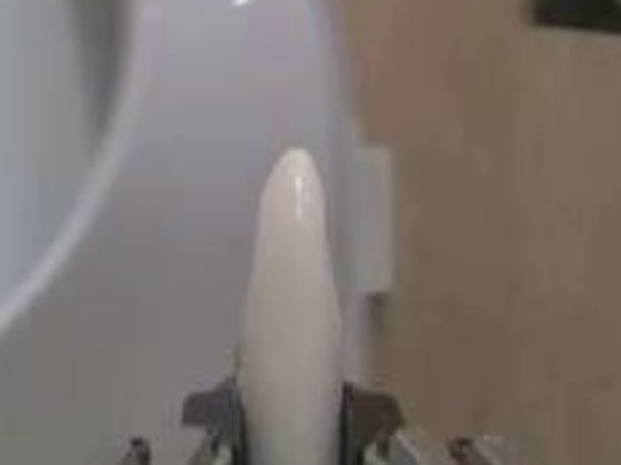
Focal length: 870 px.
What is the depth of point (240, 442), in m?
0.181
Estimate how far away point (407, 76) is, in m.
0.679
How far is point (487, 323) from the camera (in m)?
0.614
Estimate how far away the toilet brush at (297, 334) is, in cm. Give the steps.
Actual span ≈ 2.1 cm
Endpoints: (243, 334), (342, 334)
Apparent span = 342 - 243 = 99 px
Depth = focal length × actual span / apparent span = 870 × 2.1 / 99 = 18.5 cm
